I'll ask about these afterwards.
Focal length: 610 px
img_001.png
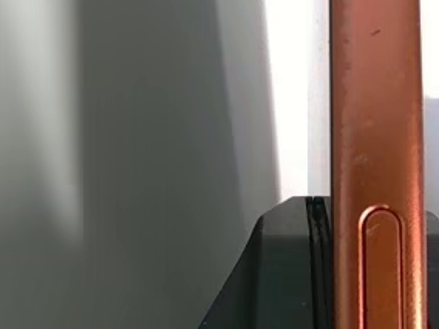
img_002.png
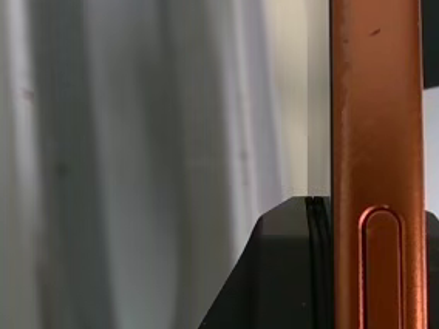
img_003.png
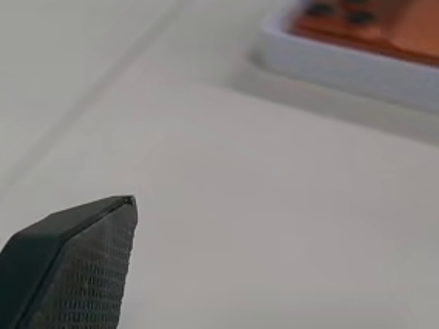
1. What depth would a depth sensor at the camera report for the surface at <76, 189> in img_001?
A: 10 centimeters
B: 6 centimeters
A
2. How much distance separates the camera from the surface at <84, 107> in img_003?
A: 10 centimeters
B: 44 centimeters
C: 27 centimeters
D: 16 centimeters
C
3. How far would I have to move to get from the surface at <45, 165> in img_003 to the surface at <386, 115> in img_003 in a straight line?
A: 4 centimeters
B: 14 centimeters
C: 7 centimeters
B
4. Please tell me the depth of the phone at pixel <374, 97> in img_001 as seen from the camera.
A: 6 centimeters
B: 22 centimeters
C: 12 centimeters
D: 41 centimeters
A
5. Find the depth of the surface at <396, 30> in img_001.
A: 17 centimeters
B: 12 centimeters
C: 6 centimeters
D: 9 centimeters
C
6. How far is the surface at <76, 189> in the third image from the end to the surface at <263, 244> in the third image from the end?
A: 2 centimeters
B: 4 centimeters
B
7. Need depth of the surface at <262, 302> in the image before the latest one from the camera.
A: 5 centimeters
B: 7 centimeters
B
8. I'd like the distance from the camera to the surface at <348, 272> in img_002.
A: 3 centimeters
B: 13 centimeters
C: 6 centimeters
C
